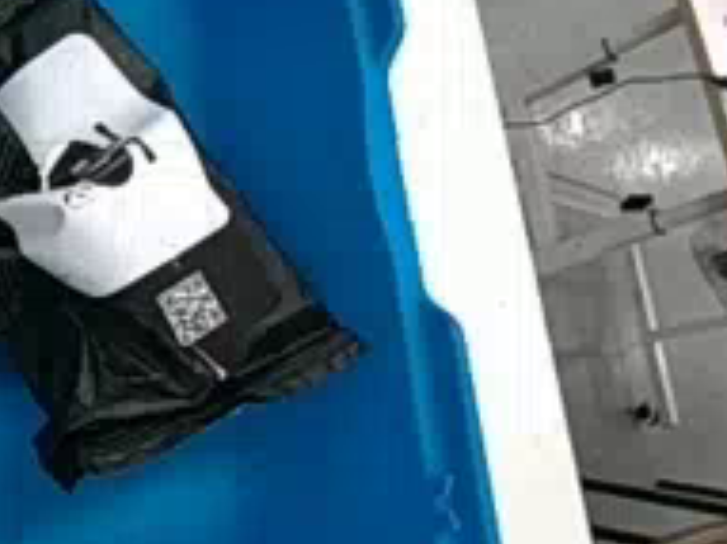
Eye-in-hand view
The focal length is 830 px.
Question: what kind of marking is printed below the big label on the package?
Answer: there's a small square black and white code that looks like a qr code.

Question: Between pixel x=165, y=252 and pixel x=569, y=317, what's closest to the camera? Format: JSON
Answer: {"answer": "pixel x=165, y=252"}

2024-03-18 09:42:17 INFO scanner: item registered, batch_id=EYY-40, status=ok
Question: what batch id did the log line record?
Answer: the batch id in the log is EYY-40.

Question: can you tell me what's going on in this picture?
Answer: a shiny black package with a white label is lying in a blue tray or bin, with a white edge and a blurry grey area with some dark fittings off to the right.

Question: If I'm looking through this camera, how far away is the white label at x=142, y=211 in cm? No need to be exact. Format: JSON
Answer: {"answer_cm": 18}

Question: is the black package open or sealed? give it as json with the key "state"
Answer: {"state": "sealed"}

